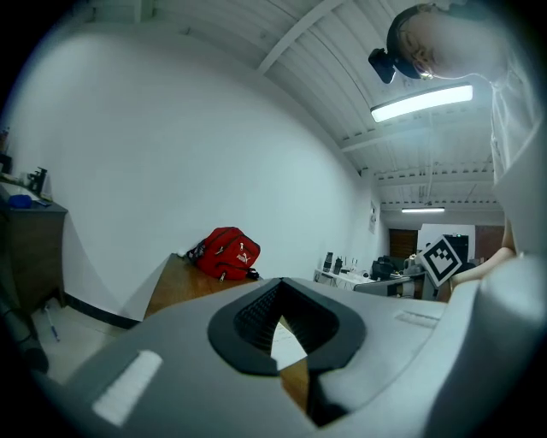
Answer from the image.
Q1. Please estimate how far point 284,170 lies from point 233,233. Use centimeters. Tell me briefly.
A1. 78.9 cm or so.

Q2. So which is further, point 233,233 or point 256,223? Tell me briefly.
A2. Point 256,223 is more distant.

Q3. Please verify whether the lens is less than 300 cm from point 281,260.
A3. yes

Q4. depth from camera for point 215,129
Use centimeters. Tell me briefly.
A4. That's 83.5 cm.

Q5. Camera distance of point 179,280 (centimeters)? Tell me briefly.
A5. Estimated at 46.0 cm.

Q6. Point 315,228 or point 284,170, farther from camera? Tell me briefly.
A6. I'd go with point 315,228.

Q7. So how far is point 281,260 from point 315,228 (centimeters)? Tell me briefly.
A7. I'd say 59.4 cm.

